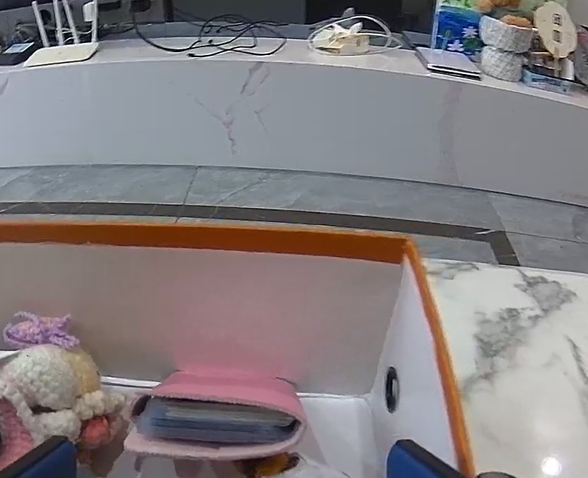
Roughly how far is the point at (526, 73) from the point at (417, 402) in the actual scene (millimetres)? A rough figure will do.
1359 mm
The point at (152, 278) closer than the point at (380, 109)? True or false?
True
How far off is the point at (248, 142) from whoever took this picture (millimetres)? A rough figure will do.
1361 mm
Need depth of the point at (417, 402) from the camera. Report lengths in millimetres. A rough figure will do.
206 mm
